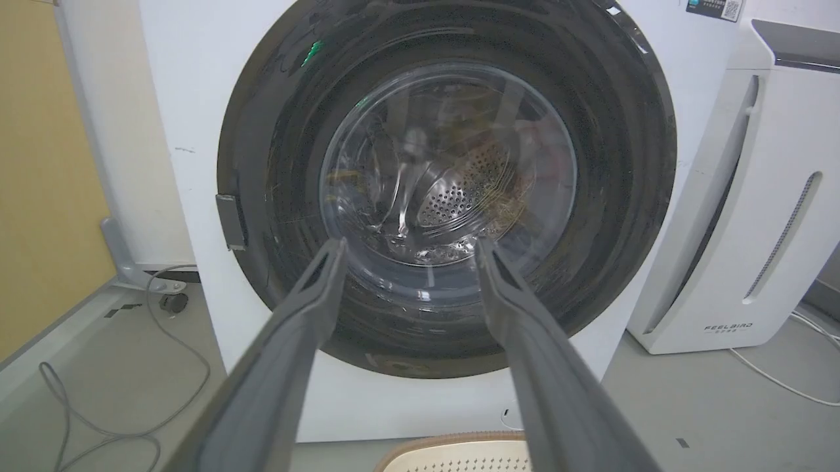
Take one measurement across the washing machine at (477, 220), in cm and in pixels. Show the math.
Real size ≈ 55.0 cm
Edges: (186, 220), (667, 220)
Apparent size = 667 − 186 = 481 px
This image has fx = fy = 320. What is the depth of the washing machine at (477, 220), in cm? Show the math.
Distance = focal length × real size ÷ apparent size = 320 × 55.0 ÷ 481 = 36.6 cm
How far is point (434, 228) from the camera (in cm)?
44.7
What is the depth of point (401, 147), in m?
0.379
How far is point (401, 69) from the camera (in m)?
0.306
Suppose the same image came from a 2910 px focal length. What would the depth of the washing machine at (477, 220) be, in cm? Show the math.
Distance = focal length × real size ÷ apparent size = 2910 × 55.0 ÷ 481 = 332.7 cm
